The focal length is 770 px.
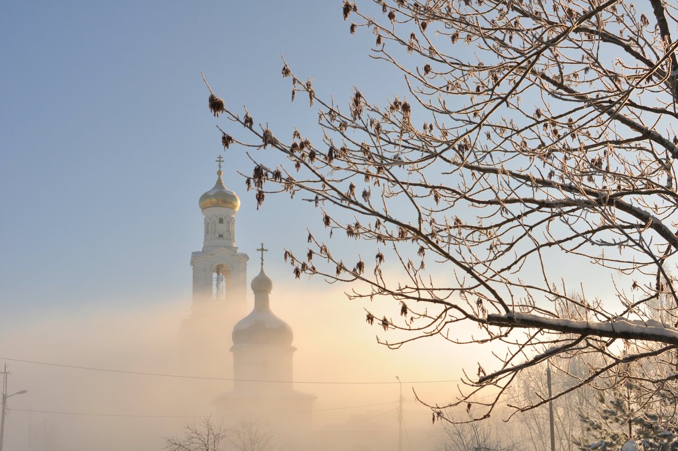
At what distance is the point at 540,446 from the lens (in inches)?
2242

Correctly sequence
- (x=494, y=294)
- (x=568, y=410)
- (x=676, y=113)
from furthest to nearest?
(x=568, y=410)
(x=676, y=113)
(x=494, y=294)

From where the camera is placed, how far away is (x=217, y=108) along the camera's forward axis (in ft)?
15.5

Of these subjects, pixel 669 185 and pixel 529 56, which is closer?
pixel 529 56

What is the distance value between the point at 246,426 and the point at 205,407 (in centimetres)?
1147

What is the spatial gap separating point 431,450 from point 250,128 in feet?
189

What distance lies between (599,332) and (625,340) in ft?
1.55

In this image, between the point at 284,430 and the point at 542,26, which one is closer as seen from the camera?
the point at 542,26

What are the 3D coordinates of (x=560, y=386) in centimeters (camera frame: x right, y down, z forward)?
(1449, 1053, 5022)

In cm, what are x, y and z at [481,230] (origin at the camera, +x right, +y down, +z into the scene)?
(143, 5, 768)

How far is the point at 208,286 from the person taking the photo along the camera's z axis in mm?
52562

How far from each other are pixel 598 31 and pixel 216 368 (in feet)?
164

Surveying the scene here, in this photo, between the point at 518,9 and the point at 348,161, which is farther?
the point at 518,9

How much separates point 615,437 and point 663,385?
329 inches

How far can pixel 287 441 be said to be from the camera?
152 ft

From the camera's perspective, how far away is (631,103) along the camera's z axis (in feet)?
23.1

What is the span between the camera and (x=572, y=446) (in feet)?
134

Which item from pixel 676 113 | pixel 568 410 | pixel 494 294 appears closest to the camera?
pixel 494 294

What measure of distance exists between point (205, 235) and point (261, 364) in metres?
10.3

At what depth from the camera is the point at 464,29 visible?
7.31m

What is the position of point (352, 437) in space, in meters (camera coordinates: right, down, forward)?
(1.05, 16.07, 58.06)

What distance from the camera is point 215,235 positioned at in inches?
2068

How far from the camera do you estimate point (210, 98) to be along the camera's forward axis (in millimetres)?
4758
